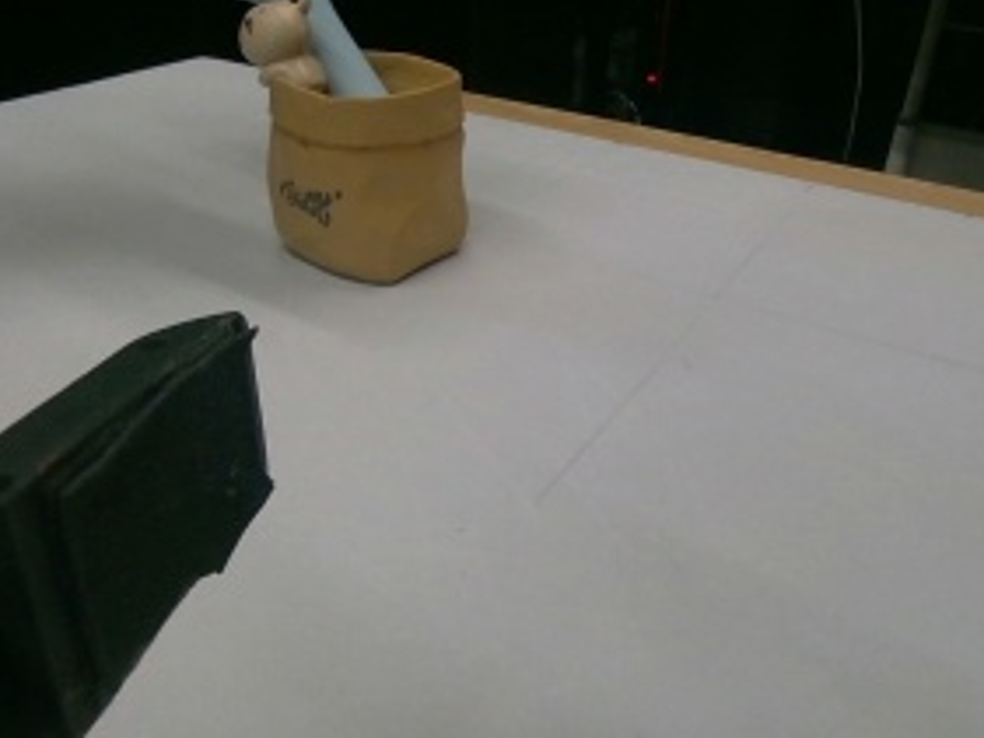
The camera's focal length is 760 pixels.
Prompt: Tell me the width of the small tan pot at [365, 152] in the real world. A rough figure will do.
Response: 0.08 m

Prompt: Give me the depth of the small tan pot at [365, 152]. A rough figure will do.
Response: 0.28 m

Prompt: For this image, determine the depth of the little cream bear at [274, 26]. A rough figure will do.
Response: 0.28 m

